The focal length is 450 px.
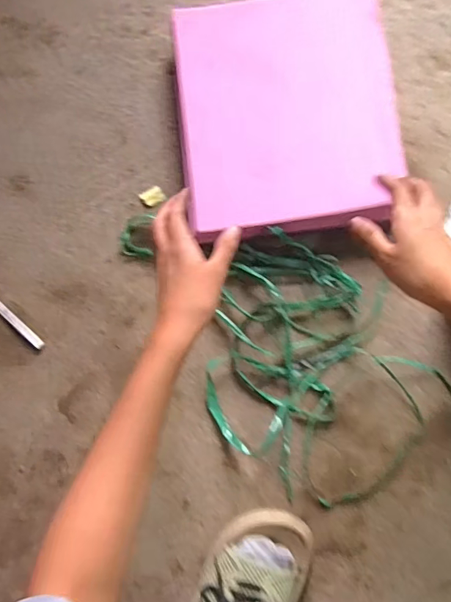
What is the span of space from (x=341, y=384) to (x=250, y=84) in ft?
1.216

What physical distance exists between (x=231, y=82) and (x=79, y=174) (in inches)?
8.94

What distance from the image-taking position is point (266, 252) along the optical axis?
1.804 feet

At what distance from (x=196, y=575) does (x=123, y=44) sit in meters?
0.691

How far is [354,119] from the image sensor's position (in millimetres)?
537

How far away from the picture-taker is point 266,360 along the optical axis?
1.750ft

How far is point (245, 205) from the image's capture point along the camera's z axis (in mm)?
541

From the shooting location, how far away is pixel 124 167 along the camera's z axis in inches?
24.29

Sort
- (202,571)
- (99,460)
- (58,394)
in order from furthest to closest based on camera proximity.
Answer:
(58,394), (202,571), (99,460)

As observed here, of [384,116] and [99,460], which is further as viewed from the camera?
[384,116]

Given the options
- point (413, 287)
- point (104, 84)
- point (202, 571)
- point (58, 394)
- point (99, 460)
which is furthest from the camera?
point (104, 84)

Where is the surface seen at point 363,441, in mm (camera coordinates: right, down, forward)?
(165, 167, 515)

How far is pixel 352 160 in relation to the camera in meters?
0.527

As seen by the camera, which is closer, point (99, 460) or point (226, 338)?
point (99, 460)

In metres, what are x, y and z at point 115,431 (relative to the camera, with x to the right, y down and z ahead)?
(-0.078, 0.094, 0.317)

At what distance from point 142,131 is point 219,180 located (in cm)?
15.3

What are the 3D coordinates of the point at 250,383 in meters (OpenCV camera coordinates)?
(0.031, 0.101, 0.533)

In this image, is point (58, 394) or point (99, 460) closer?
point (99, 460)

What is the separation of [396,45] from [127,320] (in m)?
0.505

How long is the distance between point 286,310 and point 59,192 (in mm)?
337

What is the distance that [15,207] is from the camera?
61.4 centimetres

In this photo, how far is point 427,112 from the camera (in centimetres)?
59.1

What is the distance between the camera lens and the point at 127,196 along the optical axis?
1.996 ft
